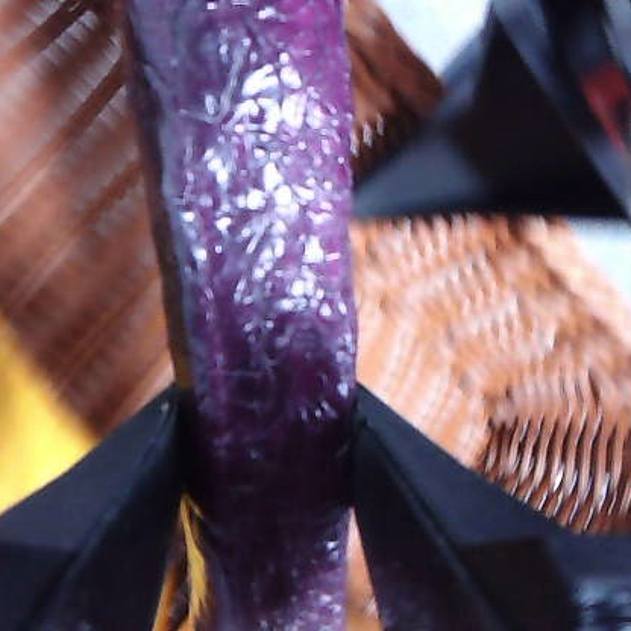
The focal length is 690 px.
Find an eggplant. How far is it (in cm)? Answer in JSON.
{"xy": [238, 47], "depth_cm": 9.1}
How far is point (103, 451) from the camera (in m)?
0.096
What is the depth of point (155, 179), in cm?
9.6
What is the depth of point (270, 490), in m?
0.105
